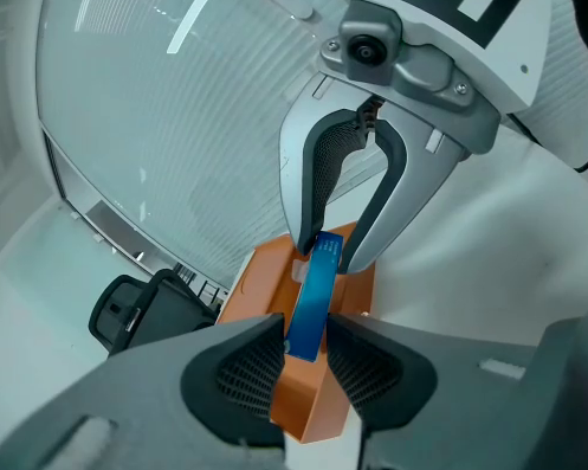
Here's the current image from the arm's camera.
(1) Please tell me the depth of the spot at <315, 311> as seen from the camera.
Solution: approx. 3.8 in
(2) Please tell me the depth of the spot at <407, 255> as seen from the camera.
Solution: approx. 8.7 in
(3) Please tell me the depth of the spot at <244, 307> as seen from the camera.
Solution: approx. 11.9 in
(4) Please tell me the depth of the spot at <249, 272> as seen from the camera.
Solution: approx. 14.4 in
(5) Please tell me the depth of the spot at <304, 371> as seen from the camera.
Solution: approx. 8.0 in
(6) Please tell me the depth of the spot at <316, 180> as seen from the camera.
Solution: approx. 4.3 in
